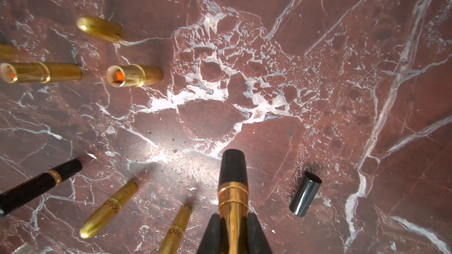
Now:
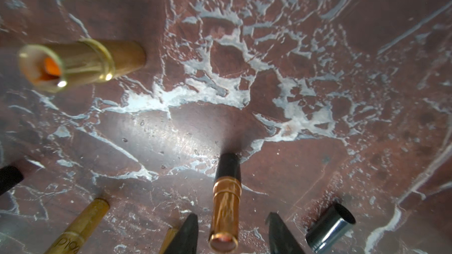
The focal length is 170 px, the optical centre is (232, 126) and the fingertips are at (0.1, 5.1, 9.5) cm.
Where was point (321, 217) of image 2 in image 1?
[298, 186]
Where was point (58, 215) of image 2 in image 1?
[101, 199]
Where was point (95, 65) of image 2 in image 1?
[137, 76]
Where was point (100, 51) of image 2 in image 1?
[139, 69]
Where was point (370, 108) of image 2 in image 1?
[311, 91]
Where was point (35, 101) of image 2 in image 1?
[96, 110]
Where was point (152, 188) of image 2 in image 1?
[167, 170]
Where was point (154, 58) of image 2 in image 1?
[167, 75]
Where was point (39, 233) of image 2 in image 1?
[85, 217]
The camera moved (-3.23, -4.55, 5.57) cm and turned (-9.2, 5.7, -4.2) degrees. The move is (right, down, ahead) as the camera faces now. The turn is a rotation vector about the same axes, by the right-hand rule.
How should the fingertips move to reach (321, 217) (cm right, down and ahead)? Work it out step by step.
In image 1: (298, 186)
Lens distortion: small
Corrected for the turn = (298, 186) rotated by (9.2, -5.7, 4.2) degrees = (274, 159)
Parallax in y = 159 − 217 = -58 px
Pixels from centre = 159 − 126 = 33 px
Depth = (focal length × move down − pixels from centre × move ahead) / parallax = (170 × (-4.55) − 33 × 5.57) / (-58) = (-773.5 − 183.81) / (-58) = -957.31 / (-58) = 16.5 cm
Right of the camera ≈ 8.8 cm
Down from the camera ≈ 8.3 cm
Offset = (right, down, depth) − fingertips = (8.8, 8.3, 16.5) − (0.1, 5.1, 9.5) = (8.7, 3.2, 7.0) cm
Between the fingers? no
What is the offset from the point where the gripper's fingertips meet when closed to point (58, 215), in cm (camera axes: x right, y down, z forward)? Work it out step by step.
In image 1: (101, 199)
Lens distortion: small
Corrected for the turn = (101, 199) rotated by (9.2, -5.7, 4.2) degrees = (75, 163)
Parallax in y = 163 − 215 = -52 px
Pixels from centre = 163 − 126 = 37 px
Depth = (focal length × move down − pixels from centre × move ahead) / parallax = (170 × (-4.55) − 37 × 5.57) / (-52) = (-773.5 − 206.09) / (-52) = -979.59 / (-52) = 18.8 cm
Right of the camera ≈ -19.3 cm
Down from the camera ≈ 9.3 cm
Offset = (right, down, depth) − fingertips = (-19.3, 9.3, 18.8) − (0.1, 5.1, 9.5) = (-19.4, 4.2, 9.3) cm
Between the fingers? no
